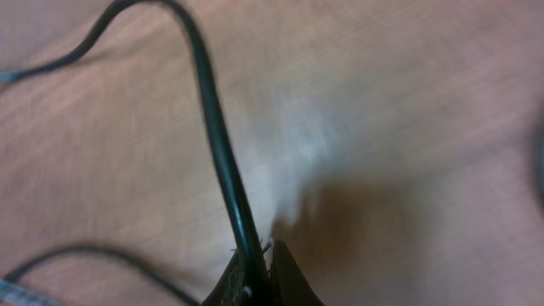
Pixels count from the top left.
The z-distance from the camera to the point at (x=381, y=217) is 121 millimeters.
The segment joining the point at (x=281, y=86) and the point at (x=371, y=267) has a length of 94 millimeters.
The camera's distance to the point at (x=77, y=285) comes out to 146 millimeters.
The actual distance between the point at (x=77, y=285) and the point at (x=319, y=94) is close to 162 millimeters.
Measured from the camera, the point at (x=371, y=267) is 119 millimeters away.
